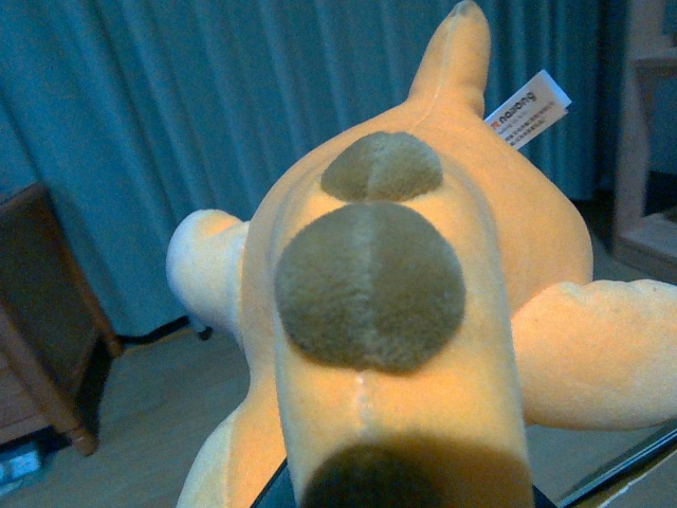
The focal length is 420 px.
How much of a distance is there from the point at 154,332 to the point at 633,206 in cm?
130.3

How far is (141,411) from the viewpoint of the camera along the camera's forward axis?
3.071 feet

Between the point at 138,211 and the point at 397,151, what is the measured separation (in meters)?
1.104

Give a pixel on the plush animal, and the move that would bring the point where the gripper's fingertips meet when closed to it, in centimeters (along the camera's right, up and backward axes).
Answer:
(423,319), offset (0.4, 1.4, 4.2)

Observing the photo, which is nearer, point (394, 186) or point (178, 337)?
point (394, 186)

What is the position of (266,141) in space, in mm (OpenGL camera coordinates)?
(-182, 294, -1052)

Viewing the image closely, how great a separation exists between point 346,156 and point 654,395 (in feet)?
0.324

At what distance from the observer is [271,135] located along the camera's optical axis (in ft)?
3.449

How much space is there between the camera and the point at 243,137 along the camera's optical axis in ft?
3.403

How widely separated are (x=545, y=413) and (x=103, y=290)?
3.931ft

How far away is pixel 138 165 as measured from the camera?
0.990 m

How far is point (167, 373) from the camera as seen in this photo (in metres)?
1.031

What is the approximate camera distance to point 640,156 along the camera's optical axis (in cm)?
95.9

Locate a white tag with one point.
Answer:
(526, 109)

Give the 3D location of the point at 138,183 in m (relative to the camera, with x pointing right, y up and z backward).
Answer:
(-0.483, 0.181, -1.009)

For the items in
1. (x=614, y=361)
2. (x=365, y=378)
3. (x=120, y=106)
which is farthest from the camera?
(x=120, y=106)

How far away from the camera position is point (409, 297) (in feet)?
0.190

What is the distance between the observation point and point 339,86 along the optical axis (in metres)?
1.045

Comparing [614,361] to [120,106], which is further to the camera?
[120,106]
